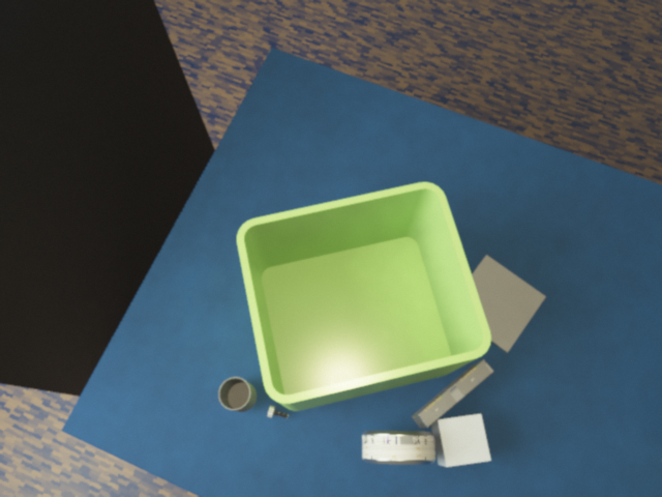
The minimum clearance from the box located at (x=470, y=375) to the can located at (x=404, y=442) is 5 mm.
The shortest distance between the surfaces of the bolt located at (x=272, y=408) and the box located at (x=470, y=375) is 156 mm.
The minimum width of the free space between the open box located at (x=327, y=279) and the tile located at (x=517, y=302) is 7 mm.
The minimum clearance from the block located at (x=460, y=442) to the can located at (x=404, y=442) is 6 mm.
